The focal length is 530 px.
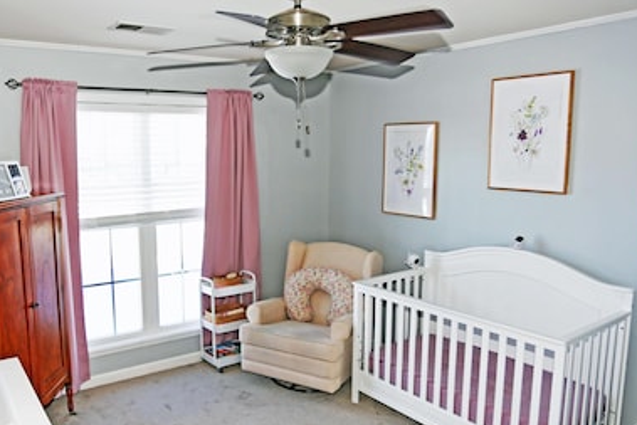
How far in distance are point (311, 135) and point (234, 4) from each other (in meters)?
2.23

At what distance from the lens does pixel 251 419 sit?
3270 millimetres

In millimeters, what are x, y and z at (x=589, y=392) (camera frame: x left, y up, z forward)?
(-1357, -919, 2872)

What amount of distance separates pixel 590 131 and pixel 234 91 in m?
2.35

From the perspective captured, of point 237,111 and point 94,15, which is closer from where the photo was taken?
point 94,15

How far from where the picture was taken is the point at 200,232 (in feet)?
13.3

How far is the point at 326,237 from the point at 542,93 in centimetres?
218

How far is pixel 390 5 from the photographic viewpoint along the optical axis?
2.55 metres

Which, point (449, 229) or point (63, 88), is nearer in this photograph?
point (63, 88)

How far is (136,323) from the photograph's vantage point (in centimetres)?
380

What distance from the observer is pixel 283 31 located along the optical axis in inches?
72.6

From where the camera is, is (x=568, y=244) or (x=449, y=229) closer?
(x=568, y=244)

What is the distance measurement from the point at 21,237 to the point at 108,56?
1482 millimetres

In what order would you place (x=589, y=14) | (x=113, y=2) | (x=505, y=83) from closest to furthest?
(x=113, y=2) < (x=589, y=14) < (x=505, y=83)

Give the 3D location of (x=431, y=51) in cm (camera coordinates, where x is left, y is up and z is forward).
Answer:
(-75, 110, 376)

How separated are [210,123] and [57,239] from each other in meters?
1.45

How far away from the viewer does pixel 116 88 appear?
3.47 metres

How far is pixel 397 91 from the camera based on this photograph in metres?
4.13

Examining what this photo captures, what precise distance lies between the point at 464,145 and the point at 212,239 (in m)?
1.92

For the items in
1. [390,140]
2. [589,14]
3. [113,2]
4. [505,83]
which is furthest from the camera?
[390,140]

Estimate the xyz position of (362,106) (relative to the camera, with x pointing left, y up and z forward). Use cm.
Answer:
(-34, 86, 442)

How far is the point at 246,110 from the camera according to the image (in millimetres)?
4065

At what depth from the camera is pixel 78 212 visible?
3.34 m
